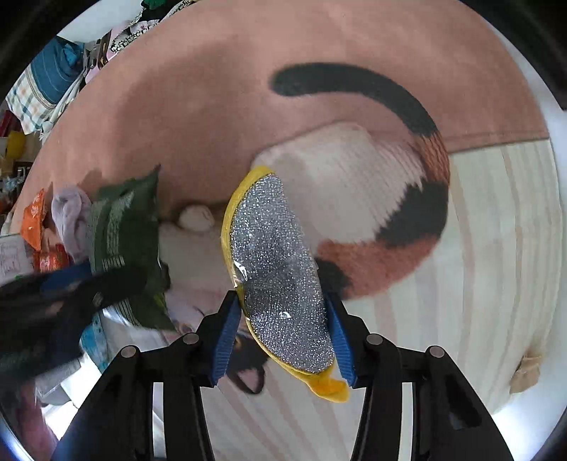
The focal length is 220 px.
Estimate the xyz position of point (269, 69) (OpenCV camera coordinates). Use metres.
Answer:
(-0.008, -0.123, 0.122)

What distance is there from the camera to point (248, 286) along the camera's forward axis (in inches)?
4.26

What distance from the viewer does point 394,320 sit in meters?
0.139

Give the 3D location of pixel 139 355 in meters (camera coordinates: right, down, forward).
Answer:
(-0.054, 0.044, 0.062)

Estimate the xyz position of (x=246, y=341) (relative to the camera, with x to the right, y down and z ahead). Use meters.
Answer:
(-0.027, 0.078, 0.155)

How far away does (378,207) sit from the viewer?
129 mm

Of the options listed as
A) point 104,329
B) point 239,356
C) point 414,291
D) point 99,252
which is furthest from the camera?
point 104,329

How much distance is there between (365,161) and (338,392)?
0.143 meters

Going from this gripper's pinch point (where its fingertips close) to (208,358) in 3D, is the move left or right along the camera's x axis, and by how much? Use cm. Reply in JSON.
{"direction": "left", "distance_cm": 2.7}

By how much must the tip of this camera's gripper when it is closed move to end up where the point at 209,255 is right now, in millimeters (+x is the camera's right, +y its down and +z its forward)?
(-52, -26, 19)

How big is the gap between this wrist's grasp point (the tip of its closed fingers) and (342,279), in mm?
42

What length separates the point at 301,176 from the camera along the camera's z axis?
0.132 meters

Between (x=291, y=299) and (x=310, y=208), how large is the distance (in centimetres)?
5.8

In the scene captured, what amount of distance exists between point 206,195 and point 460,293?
0.211 meters

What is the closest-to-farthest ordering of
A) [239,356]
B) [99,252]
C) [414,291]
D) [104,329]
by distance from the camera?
[99,252], [414,291], [239,356], [104,329]

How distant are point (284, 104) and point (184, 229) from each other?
11.2cm

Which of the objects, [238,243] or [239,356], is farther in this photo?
[239,356]

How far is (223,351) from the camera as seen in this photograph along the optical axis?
77mm

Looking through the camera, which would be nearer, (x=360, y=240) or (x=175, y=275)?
(x=360, y=240)

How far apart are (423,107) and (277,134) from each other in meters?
0.112

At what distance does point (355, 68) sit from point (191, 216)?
0.161 metres

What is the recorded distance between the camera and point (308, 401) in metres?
0.160

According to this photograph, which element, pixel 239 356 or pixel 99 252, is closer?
pixel 99 252

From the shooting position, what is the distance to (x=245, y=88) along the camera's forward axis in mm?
126

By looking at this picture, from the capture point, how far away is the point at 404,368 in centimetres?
6.1

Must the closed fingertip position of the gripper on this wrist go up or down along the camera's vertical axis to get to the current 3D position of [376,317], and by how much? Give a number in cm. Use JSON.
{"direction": "down", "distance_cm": 1.9}

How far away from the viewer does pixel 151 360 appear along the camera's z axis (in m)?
0.063
